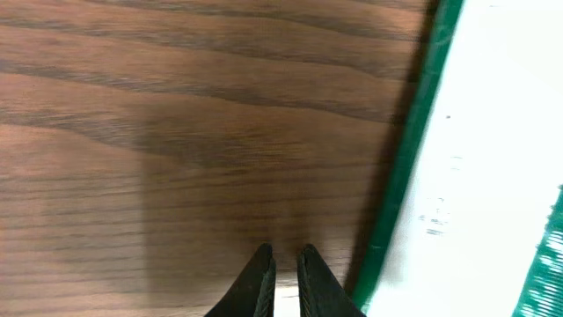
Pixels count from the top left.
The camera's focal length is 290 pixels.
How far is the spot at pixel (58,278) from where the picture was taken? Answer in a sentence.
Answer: The range from the camera to the spot at pixel (58,278) is 0.091 m.
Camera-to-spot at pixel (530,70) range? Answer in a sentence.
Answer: The distance from the camera to the spot at pixel (530,70) is 0.092 m.
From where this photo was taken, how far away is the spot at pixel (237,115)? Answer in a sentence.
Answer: The camera is separated from the spot at pixel (237,115) by 0.092 m.
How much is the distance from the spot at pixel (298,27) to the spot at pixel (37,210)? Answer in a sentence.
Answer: The real-world distance between the spot at pixel (298,27) and the spot at pixel (37,210) is approximately 0.100 m.
